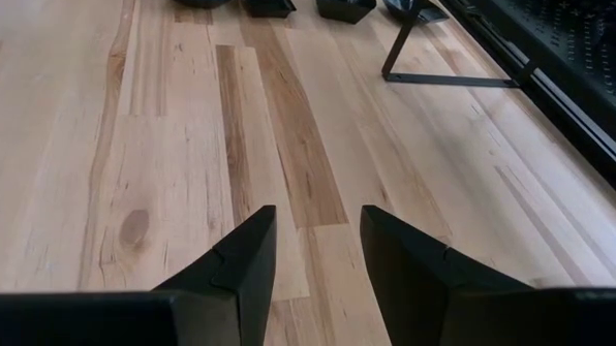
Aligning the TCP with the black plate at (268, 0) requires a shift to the left.
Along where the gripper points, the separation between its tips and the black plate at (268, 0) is 390 mm.
